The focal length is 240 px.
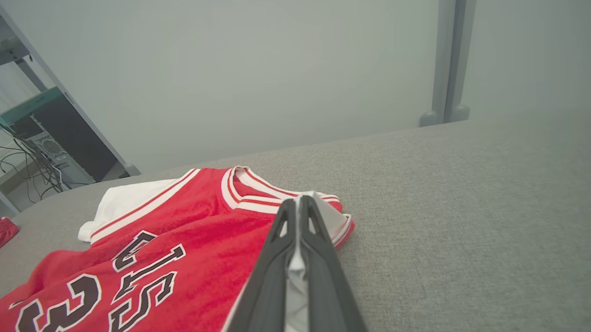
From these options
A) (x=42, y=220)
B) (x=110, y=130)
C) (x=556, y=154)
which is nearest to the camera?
(x=556, y=154)

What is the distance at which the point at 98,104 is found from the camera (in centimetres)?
61.7

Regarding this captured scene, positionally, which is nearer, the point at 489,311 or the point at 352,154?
the point at 489,311

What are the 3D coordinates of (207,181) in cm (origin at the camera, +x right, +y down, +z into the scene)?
(-11.3, 2.0, 30.6)

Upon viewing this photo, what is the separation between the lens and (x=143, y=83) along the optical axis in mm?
570

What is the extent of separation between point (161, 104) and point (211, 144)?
16.0 cm

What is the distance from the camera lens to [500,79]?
49.4 cm

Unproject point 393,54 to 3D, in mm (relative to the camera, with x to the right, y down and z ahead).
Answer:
(202, -231, 489)

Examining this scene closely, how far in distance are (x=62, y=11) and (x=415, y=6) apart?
0.717 m

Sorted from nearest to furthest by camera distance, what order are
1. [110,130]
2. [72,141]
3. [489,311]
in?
[489,311] < [110,130] < [72,141]

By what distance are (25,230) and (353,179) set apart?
0.559 metres

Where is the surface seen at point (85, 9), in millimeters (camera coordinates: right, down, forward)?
(-436, -326, 467)

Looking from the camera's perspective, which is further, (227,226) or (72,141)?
(72,141)

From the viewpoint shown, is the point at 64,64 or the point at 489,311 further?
the point at 64,64

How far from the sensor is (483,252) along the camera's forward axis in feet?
0.546

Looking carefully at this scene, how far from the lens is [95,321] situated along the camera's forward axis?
180mm

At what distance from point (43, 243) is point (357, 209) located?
44.7 centimetres

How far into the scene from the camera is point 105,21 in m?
0.483

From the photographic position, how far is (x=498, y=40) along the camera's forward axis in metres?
0.451

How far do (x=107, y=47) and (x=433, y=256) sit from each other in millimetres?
711

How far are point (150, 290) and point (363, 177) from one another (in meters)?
0.219

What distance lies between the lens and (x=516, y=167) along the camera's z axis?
221 millimetres

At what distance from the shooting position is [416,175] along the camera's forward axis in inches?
9.49
